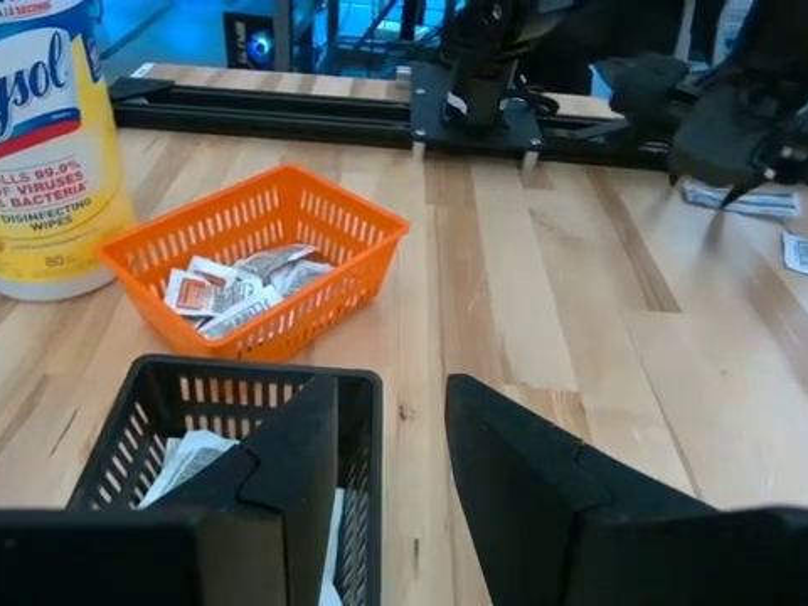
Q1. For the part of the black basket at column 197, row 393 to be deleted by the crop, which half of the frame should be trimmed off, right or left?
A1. Left

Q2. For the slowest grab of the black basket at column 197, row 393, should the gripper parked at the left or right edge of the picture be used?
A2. Right

